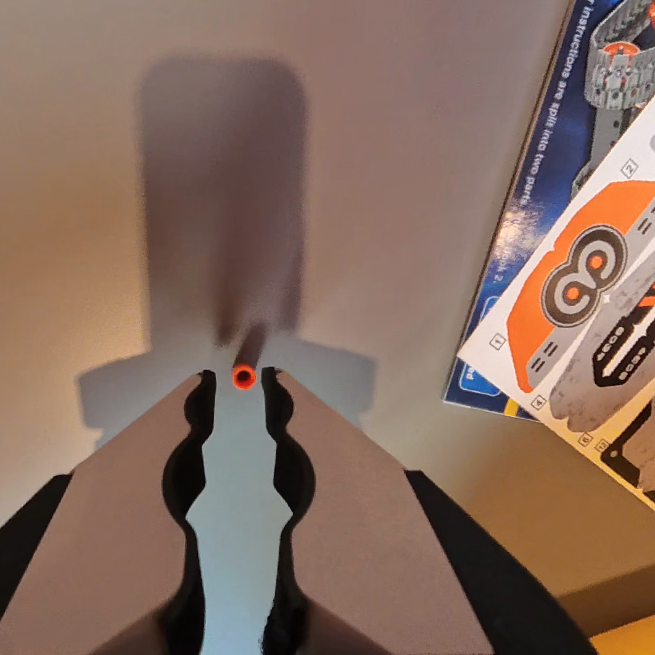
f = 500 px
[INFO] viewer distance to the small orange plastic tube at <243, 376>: 15.8 cm
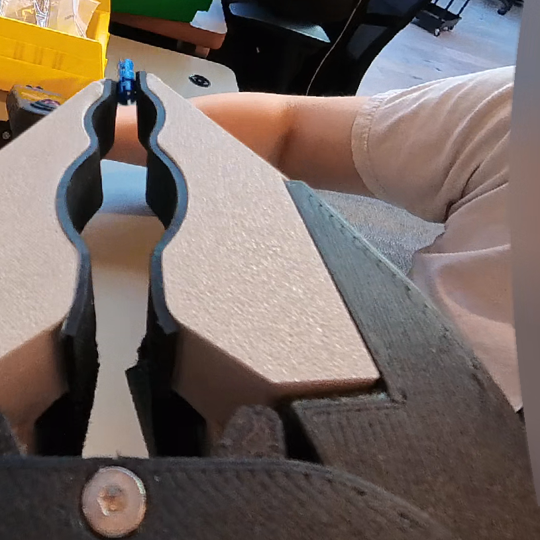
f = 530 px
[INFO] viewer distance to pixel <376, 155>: 48.7 cm
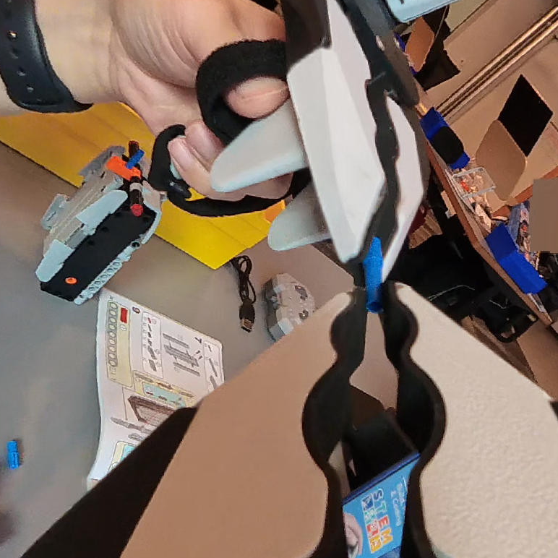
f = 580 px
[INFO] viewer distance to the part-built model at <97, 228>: 44.2 cm
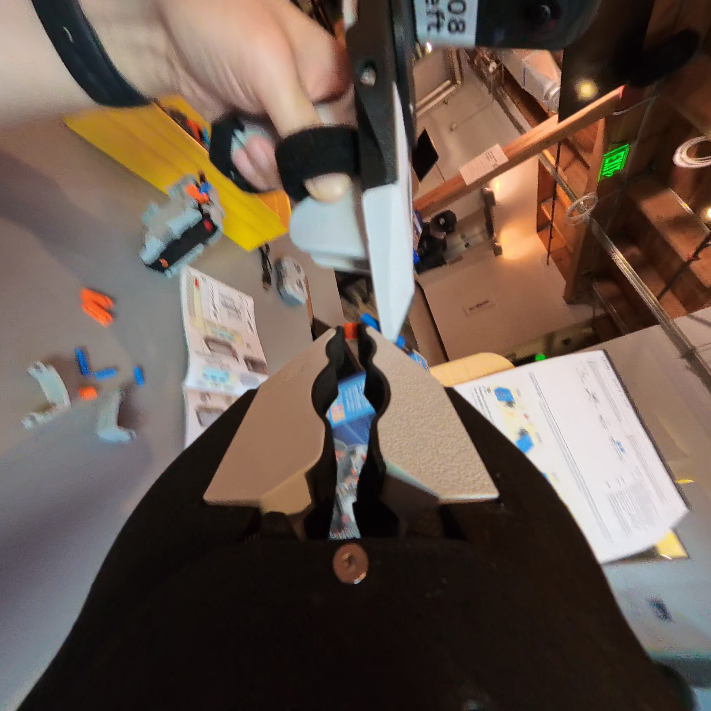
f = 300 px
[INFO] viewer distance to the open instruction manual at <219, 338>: 40.6 cm
